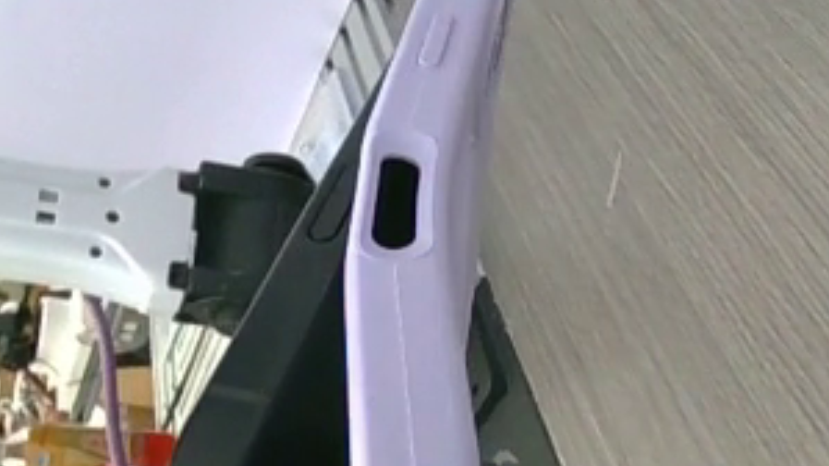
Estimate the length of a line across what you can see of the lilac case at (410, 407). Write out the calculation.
True size ≈ 1.2 cm
Edges: (351, 404), (473, 411)
Size in the image = √((473 - 351)² + (411 - 404)²) = 122 px
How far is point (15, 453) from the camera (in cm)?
98.7
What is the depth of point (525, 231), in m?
0.54
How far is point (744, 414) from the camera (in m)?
0.38
